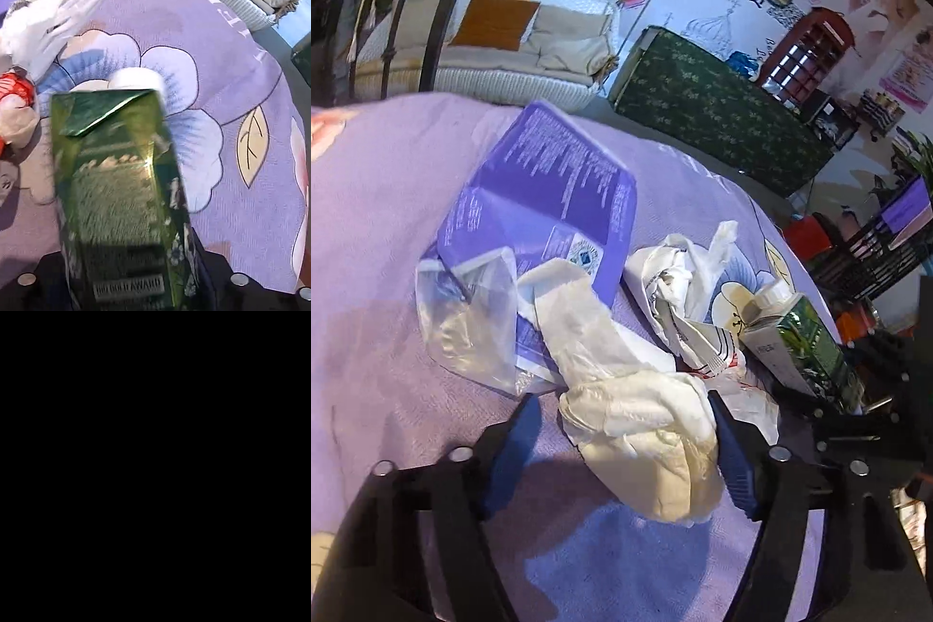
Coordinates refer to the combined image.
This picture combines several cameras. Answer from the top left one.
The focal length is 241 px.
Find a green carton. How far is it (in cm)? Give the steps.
Pixel: (130, 235)
Opposite edges: (61, 247), (189, 226)
Apparent size = √((189 − 61)² + (247 − 226)²) = 130 px
Real size ≈ 5.1 cm
Distance from the camera = focal length × real size ÷ apparent size = 241 × 5.1 ÷ 130 = 9.5 cm
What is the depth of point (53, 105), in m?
0.100
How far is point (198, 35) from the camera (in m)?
0.180
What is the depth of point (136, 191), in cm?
9.1
